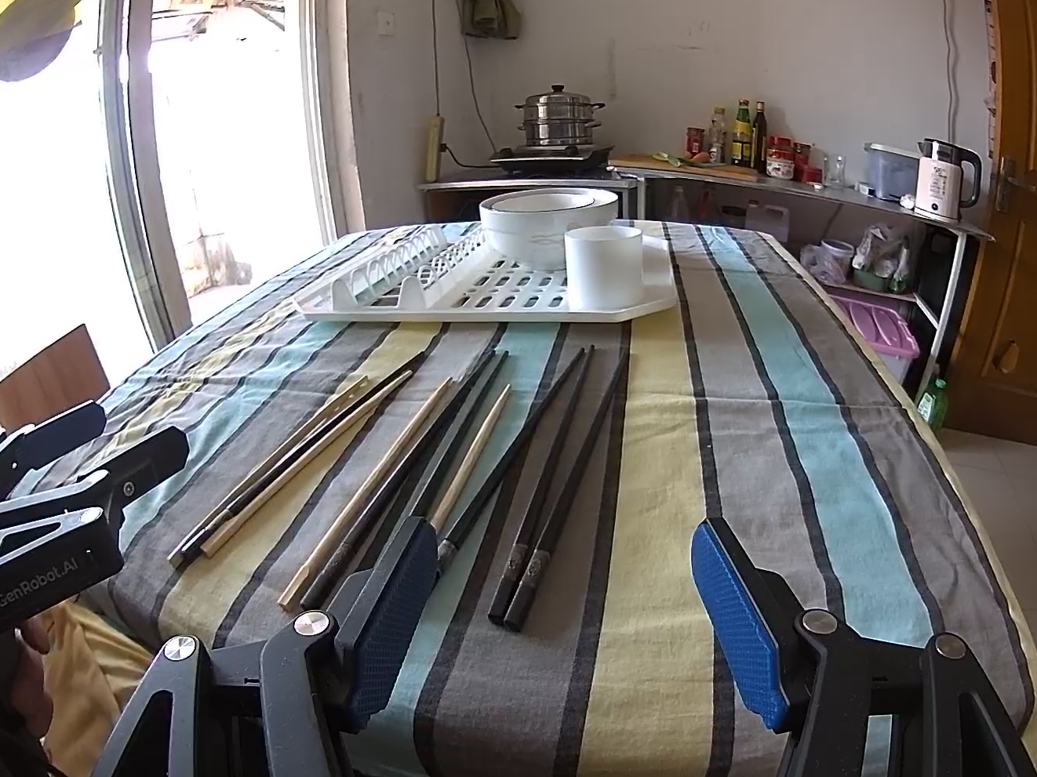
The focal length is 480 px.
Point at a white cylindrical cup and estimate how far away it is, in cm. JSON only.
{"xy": [604, 255], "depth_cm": 37.6}
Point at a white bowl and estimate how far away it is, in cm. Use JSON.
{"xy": [525, 223], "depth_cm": 45.9}
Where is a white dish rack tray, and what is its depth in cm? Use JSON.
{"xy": [491, 287], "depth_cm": 47.9}
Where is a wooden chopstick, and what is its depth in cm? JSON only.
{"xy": [343, 521], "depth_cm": 21.7}
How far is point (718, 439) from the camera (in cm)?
27.0
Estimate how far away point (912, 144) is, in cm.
119.4
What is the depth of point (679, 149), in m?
1.559
